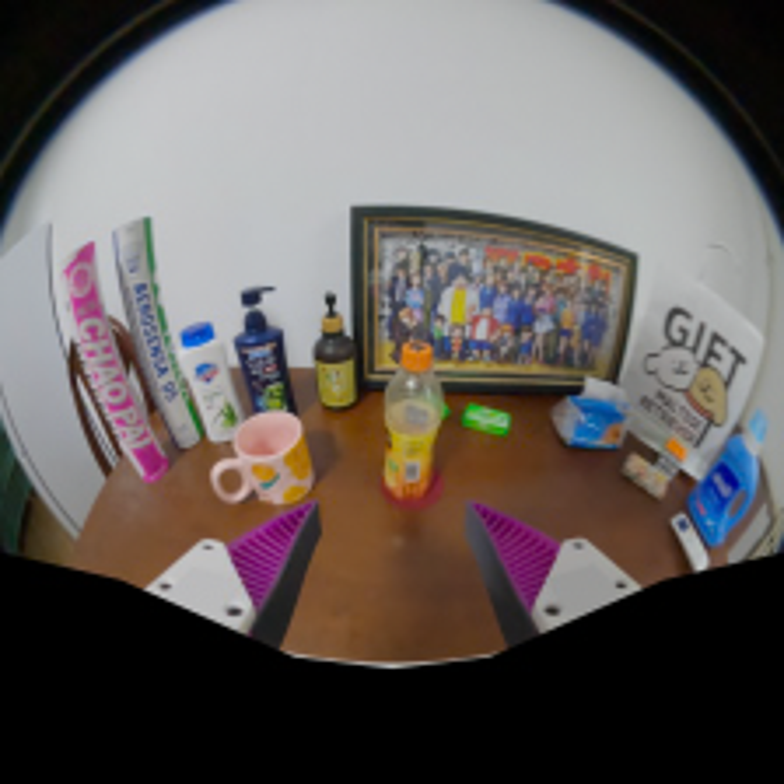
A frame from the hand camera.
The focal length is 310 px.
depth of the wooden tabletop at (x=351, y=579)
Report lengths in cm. 30.0 cm.
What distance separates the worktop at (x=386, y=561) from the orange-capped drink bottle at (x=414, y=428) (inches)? 6.5 in.
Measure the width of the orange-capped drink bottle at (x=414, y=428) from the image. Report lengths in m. 0.056 m.
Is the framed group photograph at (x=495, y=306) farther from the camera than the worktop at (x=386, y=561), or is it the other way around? The framed group photograph.
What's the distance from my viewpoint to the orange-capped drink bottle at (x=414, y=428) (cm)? 32.4 cm.
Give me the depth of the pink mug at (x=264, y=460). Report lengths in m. 0.329 m.
